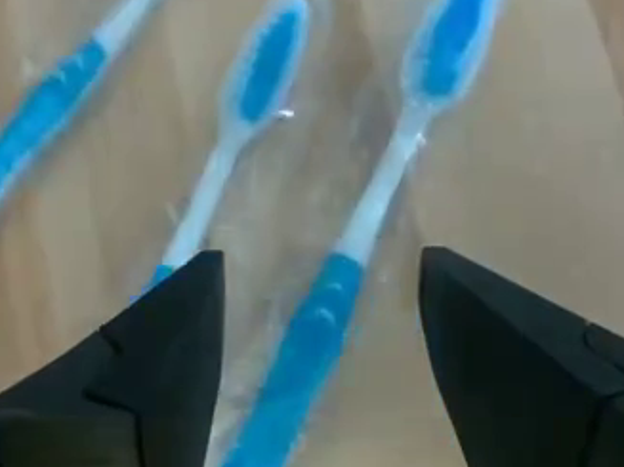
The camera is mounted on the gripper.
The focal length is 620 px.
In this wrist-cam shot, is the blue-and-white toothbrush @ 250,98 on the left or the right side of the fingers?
left
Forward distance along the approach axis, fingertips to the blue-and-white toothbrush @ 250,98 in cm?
3.4 cm
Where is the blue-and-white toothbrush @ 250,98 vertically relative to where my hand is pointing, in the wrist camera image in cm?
up: 2.5 cm
